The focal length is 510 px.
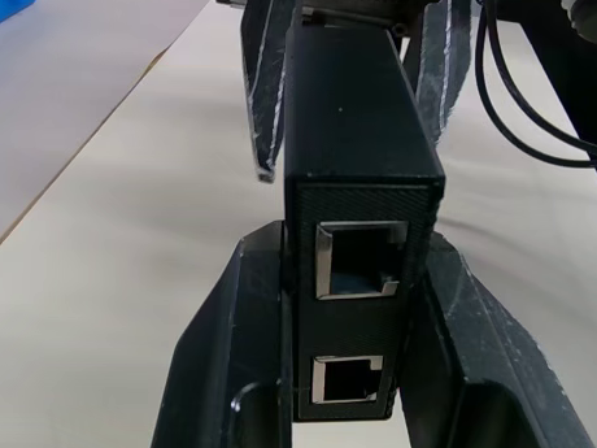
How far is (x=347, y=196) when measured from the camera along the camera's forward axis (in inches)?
2.51

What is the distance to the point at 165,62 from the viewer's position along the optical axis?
0.459m

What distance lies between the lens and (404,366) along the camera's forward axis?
8.0 centimetres

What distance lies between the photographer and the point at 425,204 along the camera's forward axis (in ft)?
0.214

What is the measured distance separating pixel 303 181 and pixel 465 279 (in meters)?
0.029

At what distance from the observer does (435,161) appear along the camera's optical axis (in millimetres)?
66

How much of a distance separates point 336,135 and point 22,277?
0.814 feet

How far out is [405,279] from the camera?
71 mm

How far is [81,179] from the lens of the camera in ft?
1.069

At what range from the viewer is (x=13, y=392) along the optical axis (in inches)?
8.57

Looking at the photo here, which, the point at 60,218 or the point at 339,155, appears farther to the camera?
the point at 60,218

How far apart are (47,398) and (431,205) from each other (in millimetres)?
210

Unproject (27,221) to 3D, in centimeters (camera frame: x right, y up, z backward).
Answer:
(-15.6, 0.2, -29.3)

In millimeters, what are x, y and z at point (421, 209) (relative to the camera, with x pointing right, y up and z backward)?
(16, 2, -66)

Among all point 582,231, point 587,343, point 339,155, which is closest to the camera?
point 339,155

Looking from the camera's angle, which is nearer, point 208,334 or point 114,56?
point 208,334

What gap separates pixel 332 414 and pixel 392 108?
2.05 inches

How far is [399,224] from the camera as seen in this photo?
0.067 metres

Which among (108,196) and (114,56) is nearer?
(108,196)

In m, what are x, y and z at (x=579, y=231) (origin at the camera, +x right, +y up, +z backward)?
(0.188, -0.005, -0.344)

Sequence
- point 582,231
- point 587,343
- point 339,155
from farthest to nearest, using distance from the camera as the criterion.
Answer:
point 582,231
point 587,343
point 339,155

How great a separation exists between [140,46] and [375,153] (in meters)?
0.470
